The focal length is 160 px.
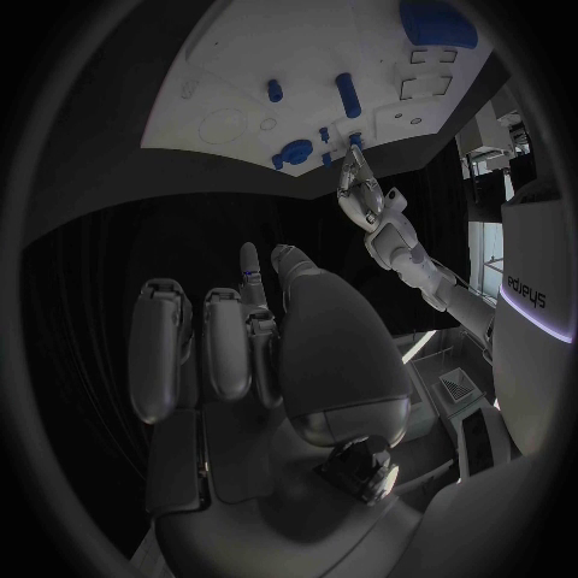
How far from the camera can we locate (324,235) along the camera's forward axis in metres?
0.94

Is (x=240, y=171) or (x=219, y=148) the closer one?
(x=219, y=148)

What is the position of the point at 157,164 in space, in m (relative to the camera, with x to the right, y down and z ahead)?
(-0.185, -0.142, 0.161)

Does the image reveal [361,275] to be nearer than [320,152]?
No

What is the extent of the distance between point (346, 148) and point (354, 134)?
73 millimetres

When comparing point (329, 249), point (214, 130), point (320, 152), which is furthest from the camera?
point (329, 249)

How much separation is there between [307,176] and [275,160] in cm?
22.4

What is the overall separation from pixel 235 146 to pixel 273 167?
0.14m

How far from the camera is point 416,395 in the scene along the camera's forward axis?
153.2 cm

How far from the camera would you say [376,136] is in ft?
0.80

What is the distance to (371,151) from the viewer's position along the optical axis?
326 mm

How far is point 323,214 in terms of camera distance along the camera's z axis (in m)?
0.90

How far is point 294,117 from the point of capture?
0.17 meters

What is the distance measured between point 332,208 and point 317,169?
20.84 inches

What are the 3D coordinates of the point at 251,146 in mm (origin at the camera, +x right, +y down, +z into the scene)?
(-55, -181, 216)

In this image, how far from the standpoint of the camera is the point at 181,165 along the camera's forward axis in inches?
7.70

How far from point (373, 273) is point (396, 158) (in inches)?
28.56

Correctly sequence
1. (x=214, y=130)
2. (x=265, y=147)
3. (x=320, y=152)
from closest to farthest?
(x=214, y=130) → (x=265, y=147) → (x=320, y=152)

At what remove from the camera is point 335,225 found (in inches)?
36.21

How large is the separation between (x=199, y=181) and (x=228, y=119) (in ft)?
0.54

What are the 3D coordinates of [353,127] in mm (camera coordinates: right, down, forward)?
(112, -215, 204)

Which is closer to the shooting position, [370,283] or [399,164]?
[399,164]

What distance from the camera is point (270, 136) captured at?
206 mm
